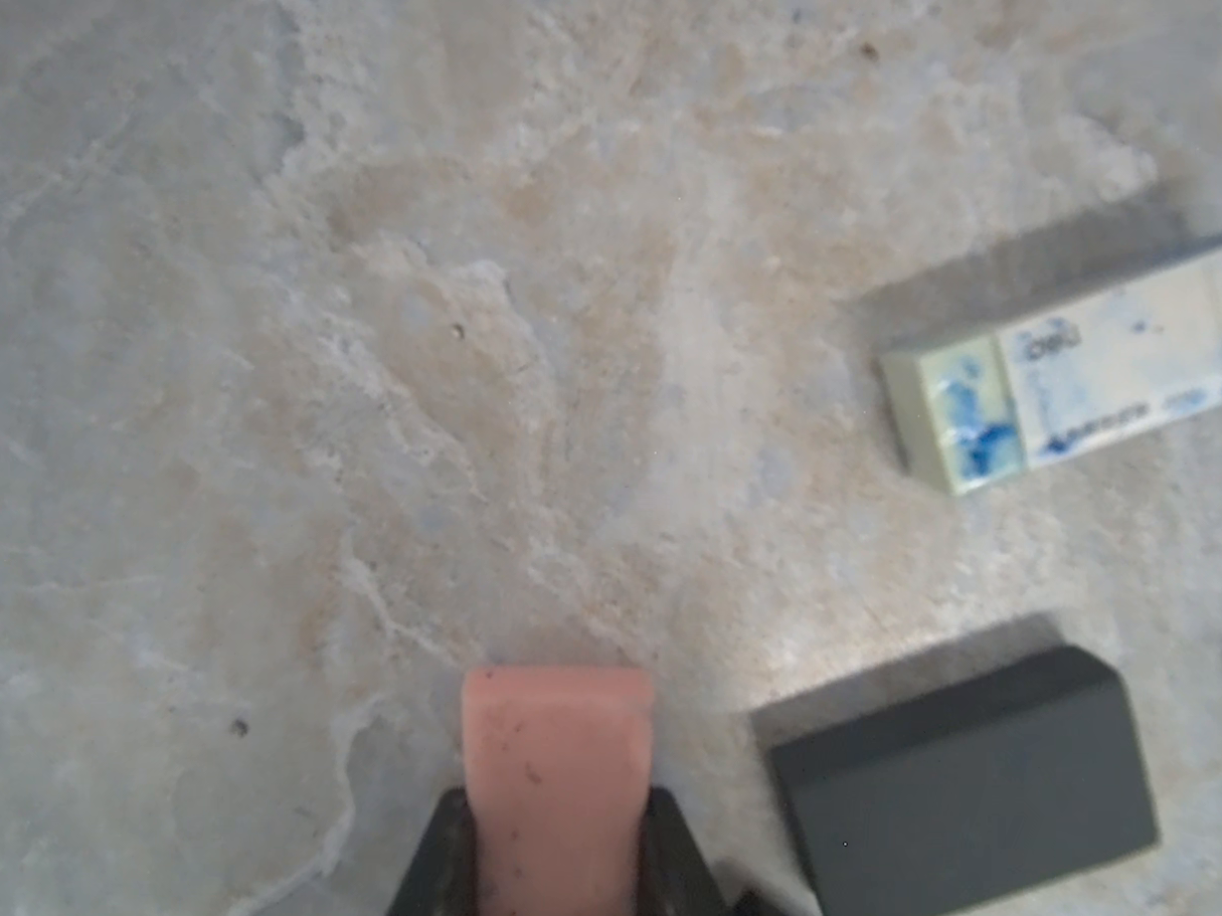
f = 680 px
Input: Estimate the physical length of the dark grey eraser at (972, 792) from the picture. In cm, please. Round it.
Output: 5
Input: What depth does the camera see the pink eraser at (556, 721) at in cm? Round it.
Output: 9
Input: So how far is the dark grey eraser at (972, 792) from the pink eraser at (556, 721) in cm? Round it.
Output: 5
